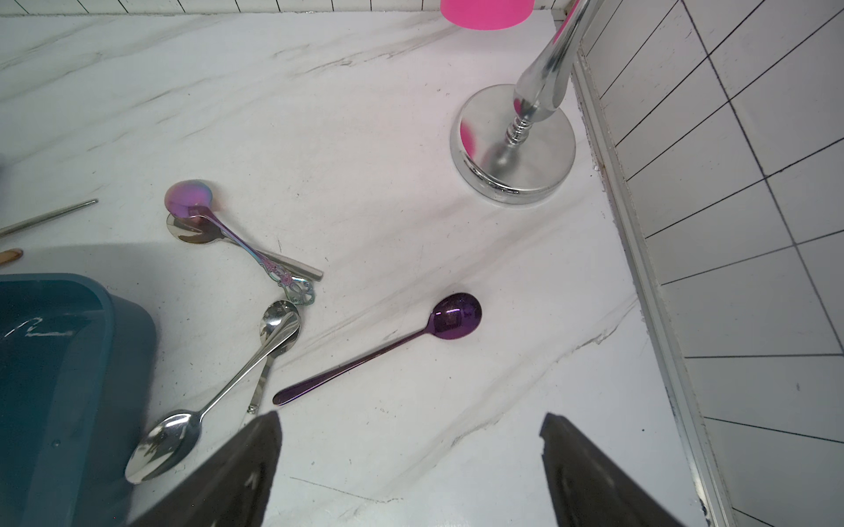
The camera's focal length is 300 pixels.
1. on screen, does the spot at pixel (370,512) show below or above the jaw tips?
below
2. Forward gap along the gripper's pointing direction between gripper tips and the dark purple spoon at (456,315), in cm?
about 16.7 cm
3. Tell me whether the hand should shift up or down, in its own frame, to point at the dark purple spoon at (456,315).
down
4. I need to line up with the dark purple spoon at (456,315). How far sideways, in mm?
42 mm right
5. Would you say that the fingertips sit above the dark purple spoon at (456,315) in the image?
no
